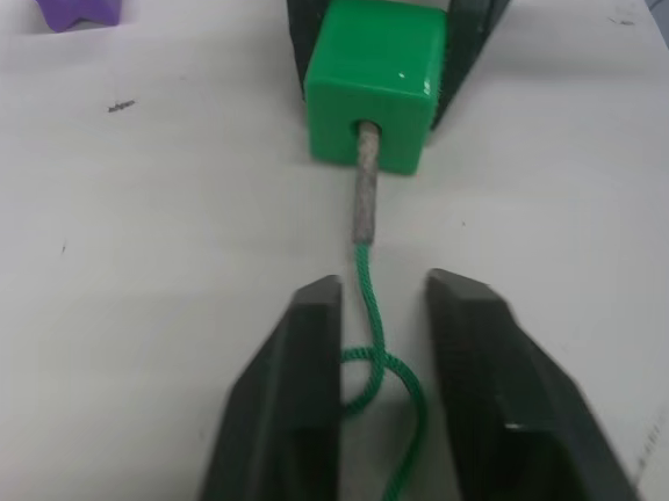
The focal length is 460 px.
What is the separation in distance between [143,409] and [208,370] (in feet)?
0.046

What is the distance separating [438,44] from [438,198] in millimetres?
34

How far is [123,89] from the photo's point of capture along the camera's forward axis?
129 millimetres

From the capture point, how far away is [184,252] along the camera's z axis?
10.3 cm

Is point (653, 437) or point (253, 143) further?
point (253, 143)

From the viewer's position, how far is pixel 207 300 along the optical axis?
98mm

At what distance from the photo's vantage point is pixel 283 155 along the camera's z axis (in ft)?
0.379

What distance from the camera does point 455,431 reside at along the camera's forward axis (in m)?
0.079

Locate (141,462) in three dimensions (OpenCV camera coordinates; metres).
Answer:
(-0.035, 0.039, 0.084)

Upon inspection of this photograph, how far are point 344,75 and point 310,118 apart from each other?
0.013m

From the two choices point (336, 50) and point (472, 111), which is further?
point (472, 111)

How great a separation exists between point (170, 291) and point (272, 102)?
58 mm

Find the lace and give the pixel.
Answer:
[373, 316]

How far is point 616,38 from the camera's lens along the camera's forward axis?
13.7 centimetres

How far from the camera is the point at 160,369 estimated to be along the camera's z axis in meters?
0.091

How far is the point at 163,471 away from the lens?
0.083m

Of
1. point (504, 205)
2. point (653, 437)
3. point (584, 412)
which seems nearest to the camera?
point (584, 412)

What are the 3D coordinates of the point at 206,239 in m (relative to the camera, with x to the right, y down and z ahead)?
(-0.029, -0.003, 0.105)
